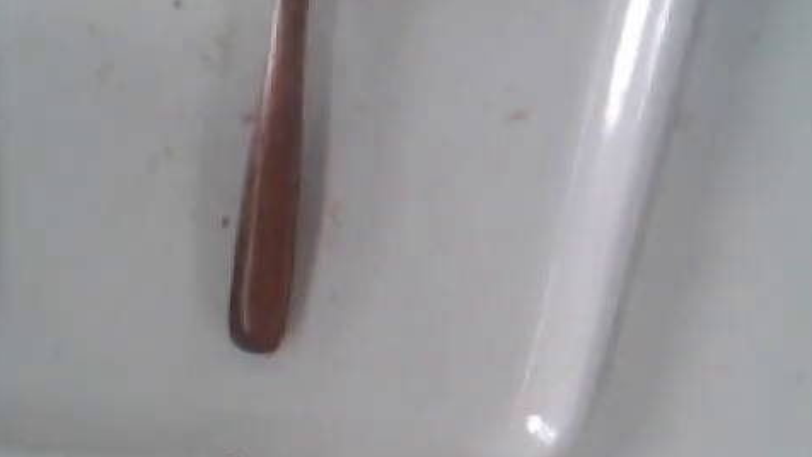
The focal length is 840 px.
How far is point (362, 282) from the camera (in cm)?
22.8
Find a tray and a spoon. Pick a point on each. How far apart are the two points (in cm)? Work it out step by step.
Tray: pixel (620, 207), depth ≈ 22.5 cm
Spoon: pixel (273, 207), depth ≈ 21.6 cm
Gap across the image ≈ 9.1 cm
Depth gap = 22.5 - 21.6 = 0.9 cm
Total distance = sqrt(gap across the image^2 + depth gap^2) = sqrt(9.1^2 + 0.9^2) = 9.1 cm
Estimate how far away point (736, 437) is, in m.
0.246
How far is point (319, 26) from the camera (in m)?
0.207
